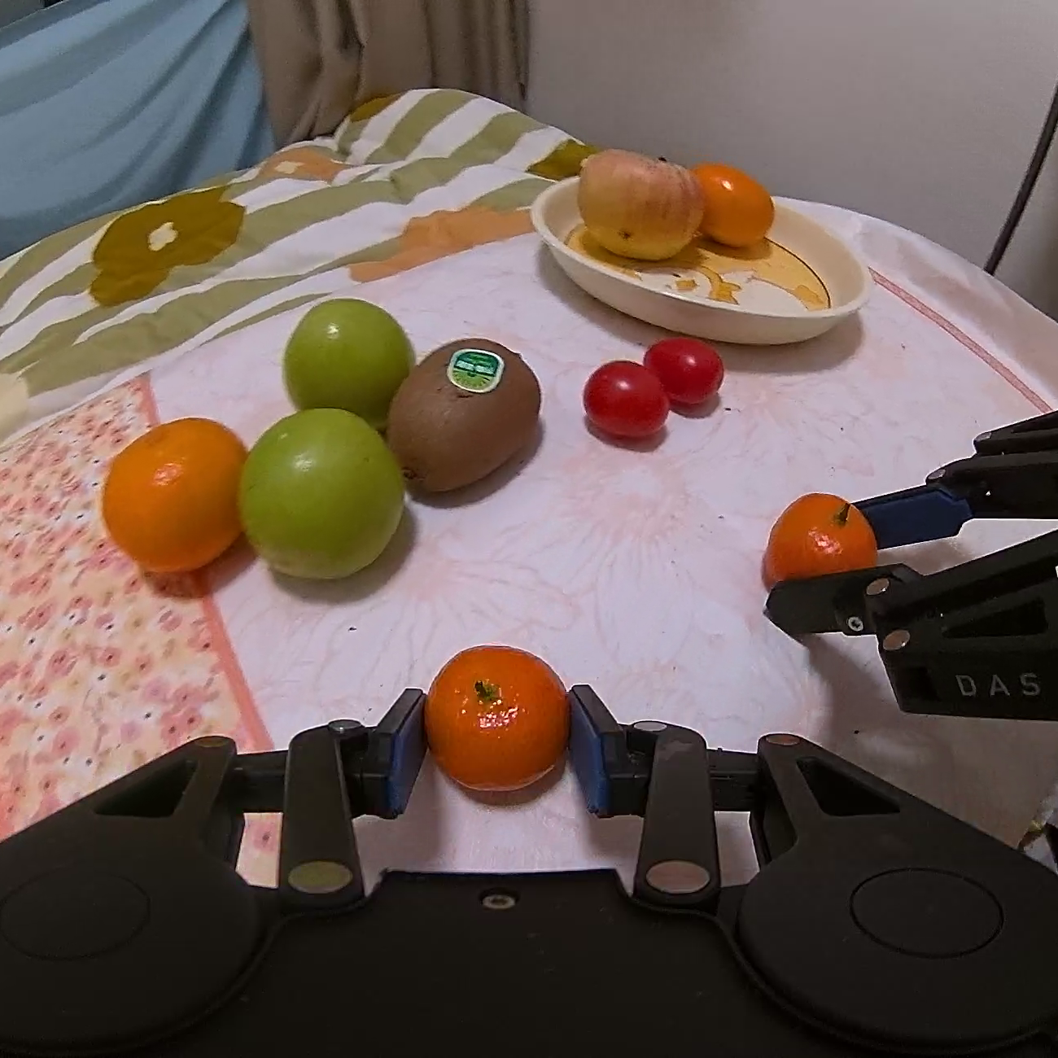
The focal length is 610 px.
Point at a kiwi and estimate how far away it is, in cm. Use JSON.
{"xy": [448, 435], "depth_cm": 19.9}
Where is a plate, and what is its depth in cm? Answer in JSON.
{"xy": [787, 288], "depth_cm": 30.3}
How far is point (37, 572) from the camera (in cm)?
20.3
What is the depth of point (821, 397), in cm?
25.3
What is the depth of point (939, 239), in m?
0.661
